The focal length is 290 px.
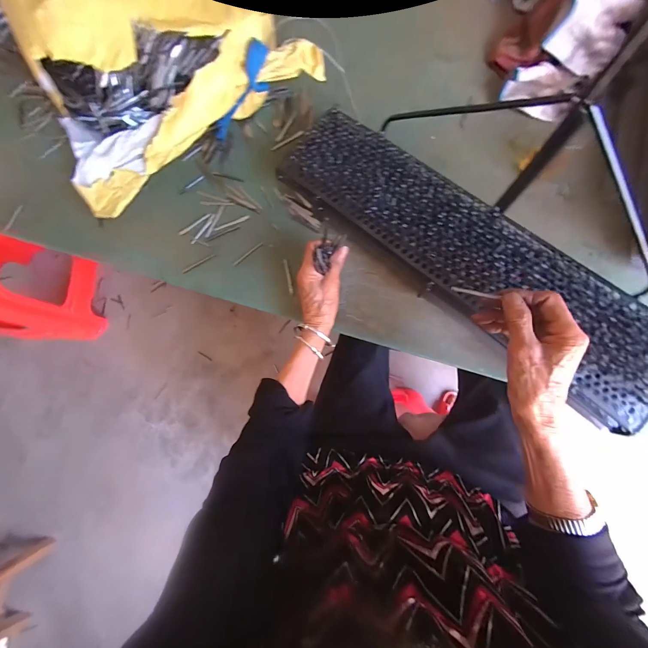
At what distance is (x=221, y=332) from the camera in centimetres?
111.0

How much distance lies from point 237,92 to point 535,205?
52.7 cm

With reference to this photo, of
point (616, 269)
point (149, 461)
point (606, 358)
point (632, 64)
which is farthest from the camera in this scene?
point (149, 461)

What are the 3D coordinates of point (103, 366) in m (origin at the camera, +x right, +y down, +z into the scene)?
(-0.870, 0.169, 1.154)

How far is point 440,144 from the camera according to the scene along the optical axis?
54.2cm

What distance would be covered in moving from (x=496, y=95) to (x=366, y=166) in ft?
1.021

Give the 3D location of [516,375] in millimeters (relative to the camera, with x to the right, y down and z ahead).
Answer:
(191, 51, 290)

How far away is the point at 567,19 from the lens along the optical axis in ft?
1.492

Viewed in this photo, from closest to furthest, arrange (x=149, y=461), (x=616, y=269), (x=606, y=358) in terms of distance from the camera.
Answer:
(x=606, y=358) → (x=616, y=269) → (x=149, y=461)

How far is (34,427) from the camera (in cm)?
115.6

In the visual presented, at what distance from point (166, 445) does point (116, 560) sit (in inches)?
16.98

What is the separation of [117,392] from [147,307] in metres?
0.341

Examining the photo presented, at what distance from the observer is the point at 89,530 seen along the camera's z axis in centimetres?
107.0

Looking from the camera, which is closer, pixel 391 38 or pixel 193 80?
pixel 193 80

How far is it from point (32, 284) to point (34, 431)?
1.957 feet

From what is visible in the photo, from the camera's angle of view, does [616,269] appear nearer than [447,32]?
Yes

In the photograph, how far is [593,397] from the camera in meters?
0.357

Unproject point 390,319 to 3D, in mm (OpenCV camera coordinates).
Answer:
(108, -7, 471)

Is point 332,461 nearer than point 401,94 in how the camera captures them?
Yes

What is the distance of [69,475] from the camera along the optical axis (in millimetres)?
1165

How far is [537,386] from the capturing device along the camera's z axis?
0.278m

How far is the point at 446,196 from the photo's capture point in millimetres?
415

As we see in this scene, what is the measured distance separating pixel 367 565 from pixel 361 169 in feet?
1.555
